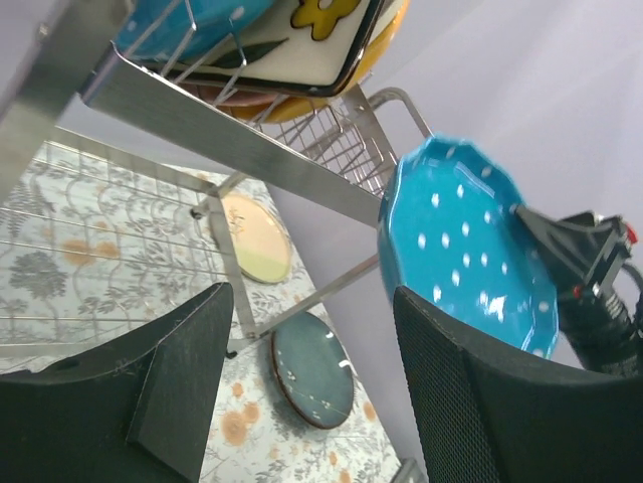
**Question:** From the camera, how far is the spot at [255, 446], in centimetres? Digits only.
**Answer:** 55.9

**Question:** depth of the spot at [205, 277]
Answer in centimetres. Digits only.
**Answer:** 65.6

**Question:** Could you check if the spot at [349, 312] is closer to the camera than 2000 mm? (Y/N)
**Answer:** Y

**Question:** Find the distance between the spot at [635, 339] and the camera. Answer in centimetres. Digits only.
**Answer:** 35.0

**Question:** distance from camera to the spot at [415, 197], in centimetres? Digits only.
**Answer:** 27.8

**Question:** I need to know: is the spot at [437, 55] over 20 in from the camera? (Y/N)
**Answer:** Y

